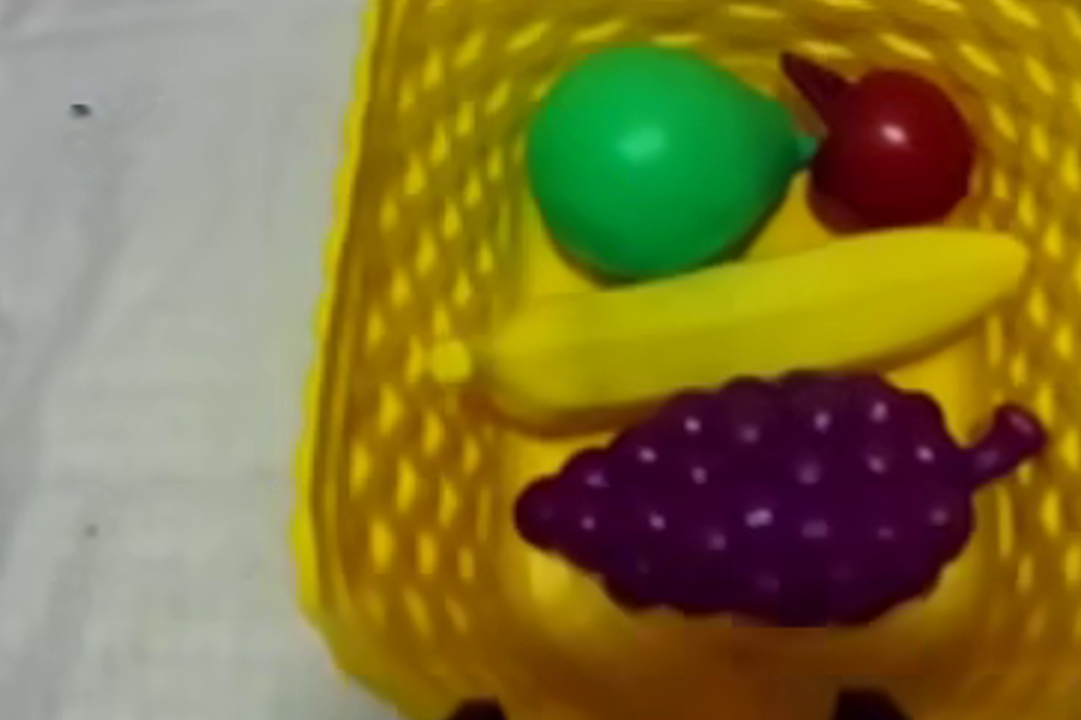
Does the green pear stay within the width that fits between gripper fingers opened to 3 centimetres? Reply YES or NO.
NO.
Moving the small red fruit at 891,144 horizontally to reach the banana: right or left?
Left.
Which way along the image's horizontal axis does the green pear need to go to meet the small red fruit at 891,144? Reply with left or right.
Right.
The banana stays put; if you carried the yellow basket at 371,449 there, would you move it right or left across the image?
Right.
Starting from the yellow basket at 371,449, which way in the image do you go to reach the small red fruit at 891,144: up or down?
Up.
